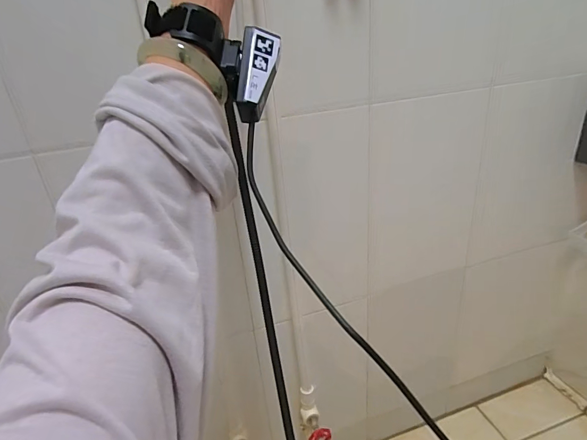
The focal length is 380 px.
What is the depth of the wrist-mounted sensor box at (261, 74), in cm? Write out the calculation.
Opposite edges: (263, 28), (253, 122)
Actual size ≈ 7.6 cm
Apparent size = sqrt((263 - 253)^2 + (122 - 28)^2) = 95 px
Depth = focal length * actual size / apparent size = 380 * 7.6 / 95 = 30.4 cm
